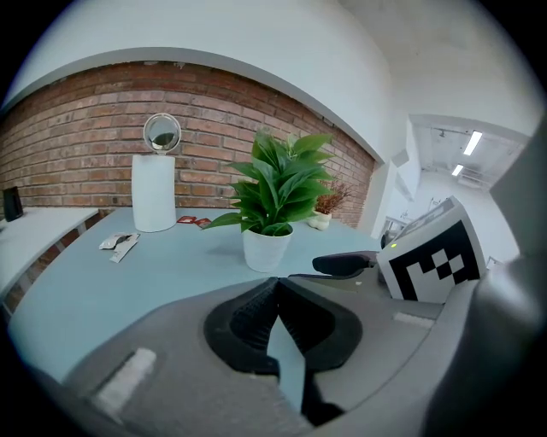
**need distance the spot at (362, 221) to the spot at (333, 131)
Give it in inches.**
approx. 44.2in

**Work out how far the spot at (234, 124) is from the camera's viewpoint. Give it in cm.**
approx. 50.5cm

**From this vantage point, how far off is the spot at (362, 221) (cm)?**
approx. 140.2cm

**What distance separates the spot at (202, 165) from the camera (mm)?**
approx. 506mm

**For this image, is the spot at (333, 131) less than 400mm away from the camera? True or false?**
false

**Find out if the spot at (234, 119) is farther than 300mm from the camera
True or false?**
true

